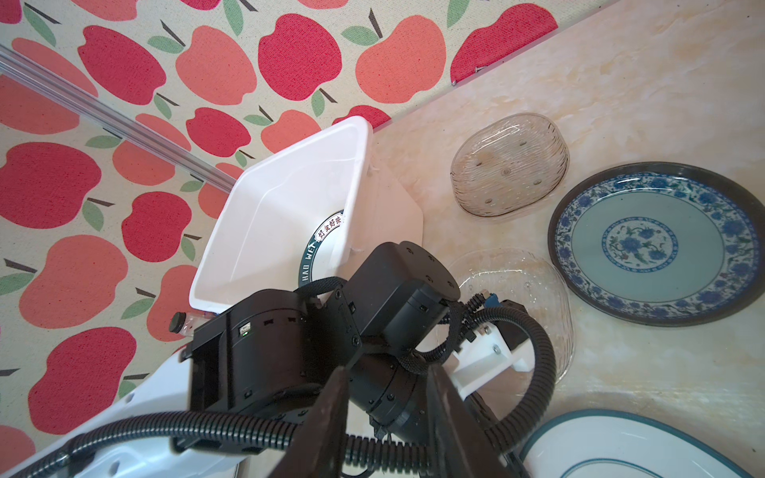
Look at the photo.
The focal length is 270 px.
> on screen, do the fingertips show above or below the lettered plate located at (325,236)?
below
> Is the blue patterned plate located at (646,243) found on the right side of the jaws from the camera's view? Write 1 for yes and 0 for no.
1
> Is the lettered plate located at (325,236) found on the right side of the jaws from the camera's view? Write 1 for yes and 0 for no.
0
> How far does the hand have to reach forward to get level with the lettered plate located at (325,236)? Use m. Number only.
0.397
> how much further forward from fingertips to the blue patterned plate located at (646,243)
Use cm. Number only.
16.3
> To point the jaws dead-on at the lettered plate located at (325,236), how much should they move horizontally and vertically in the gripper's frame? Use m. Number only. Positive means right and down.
[-0.116, 0.150]
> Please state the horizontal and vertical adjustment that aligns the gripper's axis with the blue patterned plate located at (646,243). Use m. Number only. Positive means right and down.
[0.249, 0.036]
